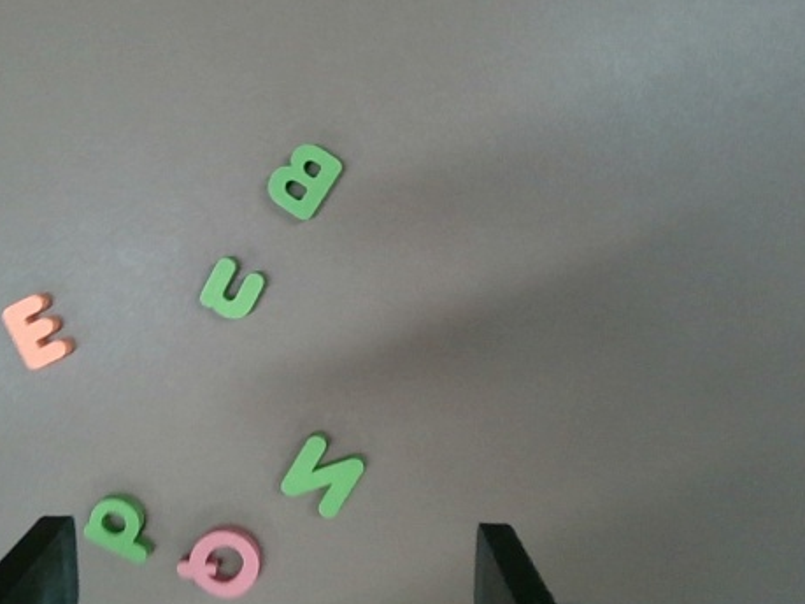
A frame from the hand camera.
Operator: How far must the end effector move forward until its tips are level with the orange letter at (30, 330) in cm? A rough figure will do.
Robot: about 15 cm
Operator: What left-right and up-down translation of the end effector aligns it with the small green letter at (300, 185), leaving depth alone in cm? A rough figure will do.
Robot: 0 cm right / 10 cm up
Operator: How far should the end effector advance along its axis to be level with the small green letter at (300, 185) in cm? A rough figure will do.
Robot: about 15 cm
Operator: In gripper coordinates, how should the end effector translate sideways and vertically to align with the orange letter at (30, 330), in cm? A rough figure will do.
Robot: 12 cm left / 3 cm up
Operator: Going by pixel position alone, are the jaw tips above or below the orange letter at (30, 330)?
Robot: below
